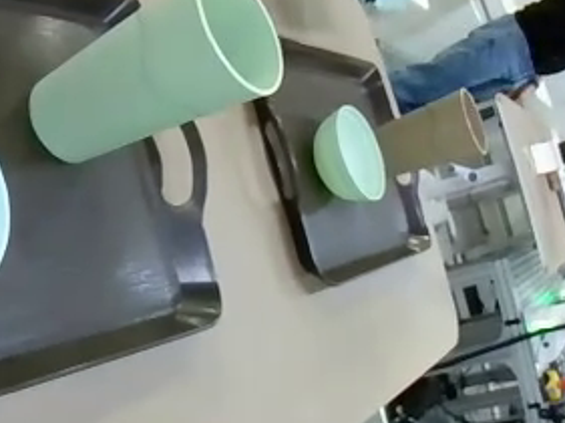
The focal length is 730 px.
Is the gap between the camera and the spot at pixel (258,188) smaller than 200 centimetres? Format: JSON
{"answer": true}
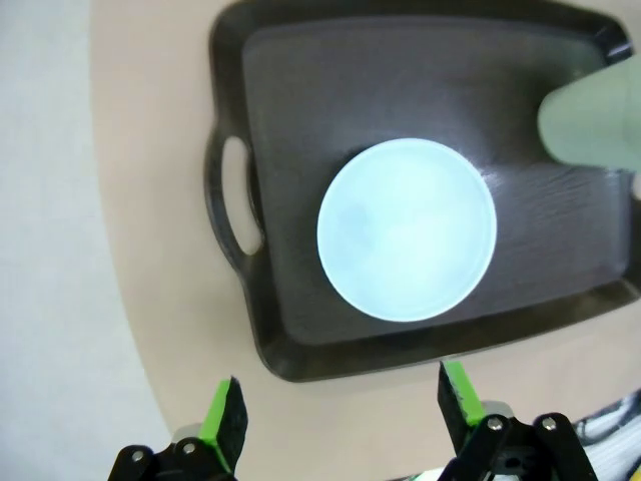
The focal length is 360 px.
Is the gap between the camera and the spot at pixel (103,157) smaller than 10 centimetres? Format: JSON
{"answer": false}
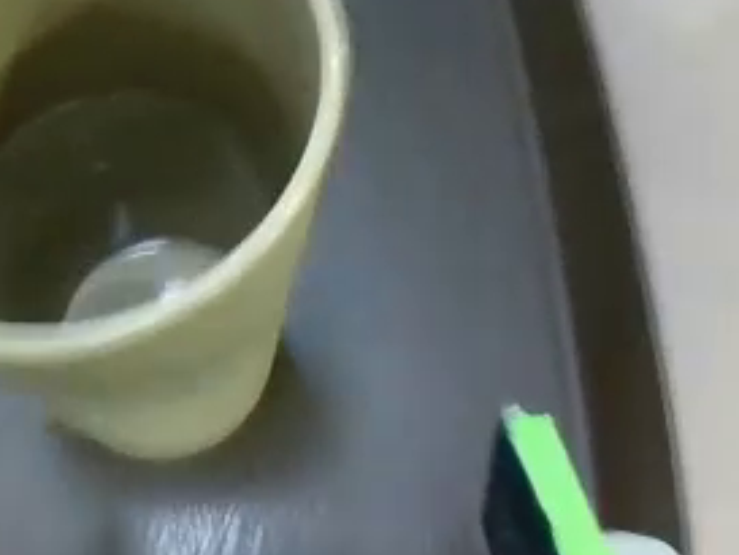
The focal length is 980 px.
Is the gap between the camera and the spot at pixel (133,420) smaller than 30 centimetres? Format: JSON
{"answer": true}
